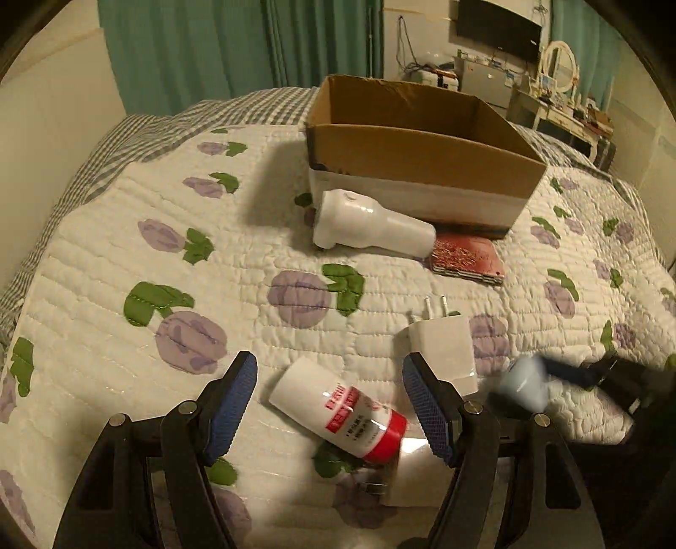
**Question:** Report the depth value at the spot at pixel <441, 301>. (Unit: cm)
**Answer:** 18

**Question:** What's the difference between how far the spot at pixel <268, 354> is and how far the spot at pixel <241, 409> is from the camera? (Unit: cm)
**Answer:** 8

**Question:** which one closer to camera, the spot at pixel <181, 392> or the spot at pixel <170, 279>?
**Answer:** spot at pixel <181, 392>

